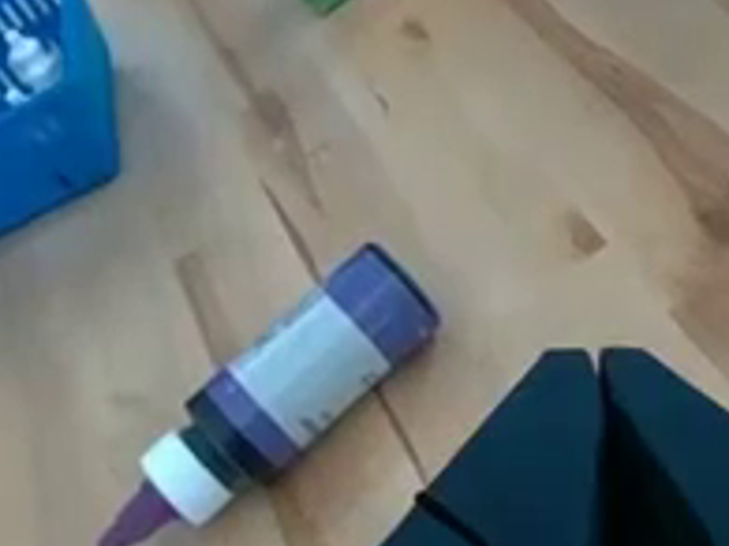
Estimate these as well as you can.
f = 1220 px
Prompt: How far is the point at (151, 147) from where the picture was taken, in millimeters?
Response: 519

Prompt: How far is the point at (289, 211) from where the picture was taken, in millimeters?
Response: 456

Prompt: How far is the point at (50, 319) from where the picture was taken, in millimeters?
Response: 478

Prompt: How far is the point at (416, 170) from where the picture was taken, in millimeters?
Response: 440

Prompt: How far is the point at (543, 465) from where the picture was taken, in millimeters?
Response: 79

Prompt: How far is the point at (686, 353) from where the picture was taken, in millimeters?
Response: 343

